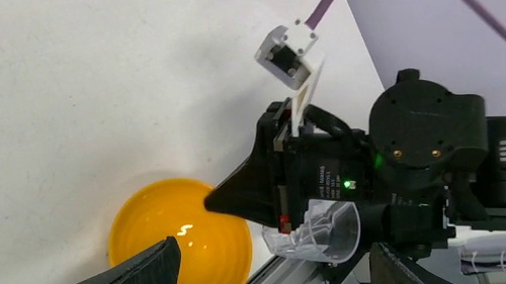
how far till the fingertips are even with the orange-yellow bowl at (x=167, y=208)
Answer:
Approximately 15.8 centimeters.
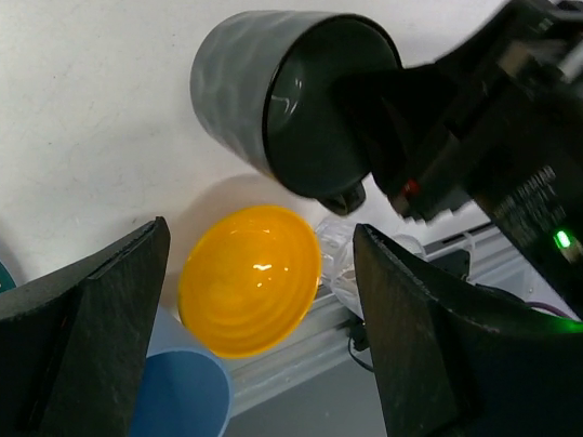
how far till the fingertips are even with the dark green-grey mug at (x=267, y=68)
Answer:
Approximately 6.6 centimeters.
